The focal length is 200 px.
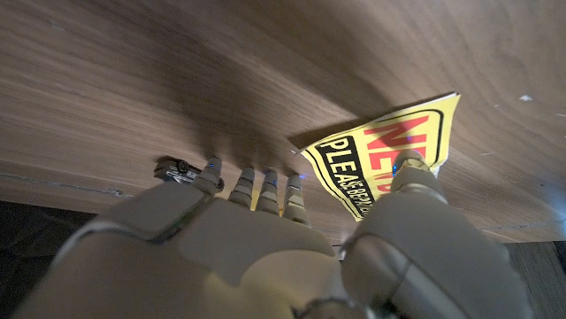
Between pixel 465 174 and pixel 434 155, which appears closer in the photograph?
pixel 434 155

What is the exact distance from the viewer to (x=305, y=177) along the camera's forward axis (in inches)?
8.64

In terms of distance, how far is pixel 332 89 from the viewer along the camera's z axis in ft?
0.359

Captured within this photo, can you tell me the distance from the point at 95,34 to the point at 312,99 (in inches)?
4.26

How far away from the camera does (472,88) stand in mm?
103

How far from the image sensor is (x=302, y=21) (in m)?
0.081

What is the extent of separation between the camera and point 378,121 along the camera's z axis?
129 millimetres

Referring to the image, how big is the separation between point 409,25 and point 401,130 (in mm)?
70

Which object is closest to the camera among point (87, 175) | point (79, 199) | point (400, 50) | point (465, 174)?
point (400, 50)

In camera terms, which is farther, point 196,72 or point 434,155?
point 434,155

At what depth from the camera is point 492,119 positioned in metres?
0.122

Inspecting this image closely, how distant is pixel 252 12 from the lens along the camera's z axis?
0.079m

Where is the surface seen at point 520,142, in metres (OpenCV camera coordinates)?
(0.168, -0.016, 0.141)

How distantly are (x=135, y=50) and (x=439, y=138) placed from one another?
191 mm

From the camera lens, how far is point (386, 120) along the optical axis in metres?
0.128

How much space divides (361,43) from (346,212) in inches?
11.38

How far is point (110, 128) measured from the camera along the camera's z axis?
157mm

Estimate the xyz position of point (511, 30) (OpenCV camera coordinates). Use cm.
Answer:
(9.0, -5.0, 7.9)

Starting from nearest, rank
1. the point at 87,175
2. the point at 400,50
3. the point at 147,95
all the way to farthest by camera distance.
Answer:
the point at 400,50 → the point at 147,95 → the point at 87,175

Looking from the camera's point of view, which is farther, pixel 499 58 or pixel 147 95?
pixel 147 95

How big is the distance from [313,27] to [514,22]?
77 millimetres

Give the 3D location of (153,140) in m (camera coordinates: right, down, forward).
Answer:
(-0.114, -0.021, 0.169)

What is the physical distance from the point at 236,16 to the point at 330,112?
0.233ft
